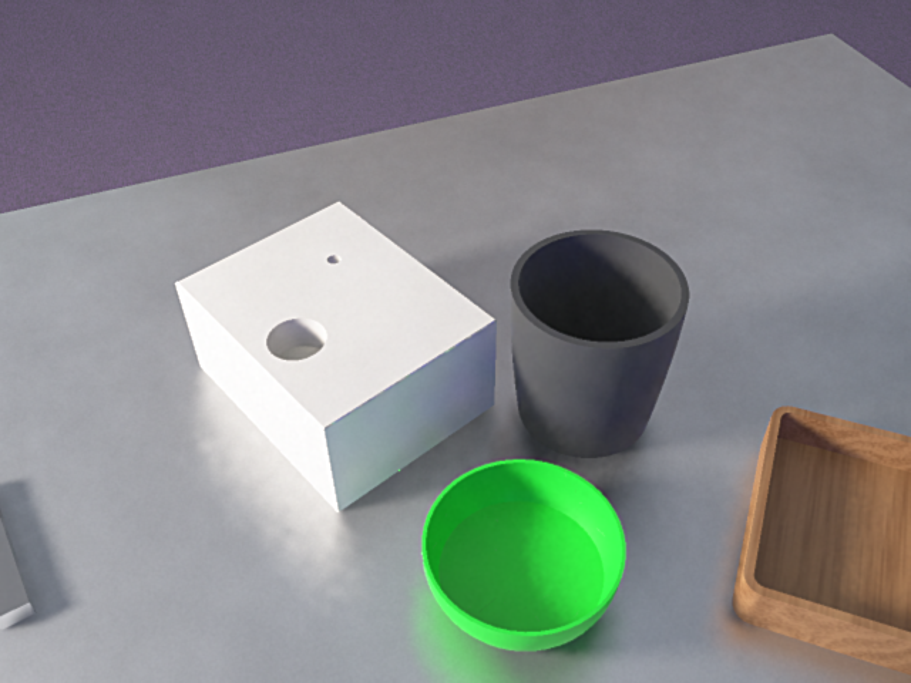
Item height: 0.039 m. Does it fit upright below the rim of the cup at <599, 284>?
Yep.

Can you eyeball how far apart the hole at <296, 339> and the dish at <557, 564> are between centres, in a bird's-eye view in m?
Roughly 0.102 m.

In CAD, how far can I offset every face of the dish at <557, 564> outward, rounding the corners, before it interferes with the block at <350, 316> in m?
Roughly 0.030 m.

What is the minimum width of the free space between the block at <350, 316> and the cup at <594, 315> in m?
Roughly 0.005 m.

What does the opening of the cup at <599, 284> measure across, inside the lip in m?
Roughly 0.055 m.

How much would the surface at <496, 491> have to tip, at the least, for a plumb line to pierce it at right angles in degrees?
Roughly 71°.

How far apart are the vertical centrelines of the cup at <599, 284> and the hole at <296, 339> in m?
Roughly 0.105 m.

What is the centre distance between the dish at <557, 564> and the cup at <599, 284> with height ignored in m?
Roughly 0.080 m.

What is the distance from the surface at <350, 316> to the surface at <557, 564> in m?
Roughly 0.112 m.

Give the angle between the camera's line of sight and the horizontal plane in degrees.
Roughly 45°.

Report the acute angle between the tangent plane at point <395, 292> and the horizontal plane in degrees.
Roughly 0°.

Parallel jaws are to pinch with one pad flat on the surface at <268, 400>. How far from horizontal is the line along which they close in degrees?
Roughly 0°.

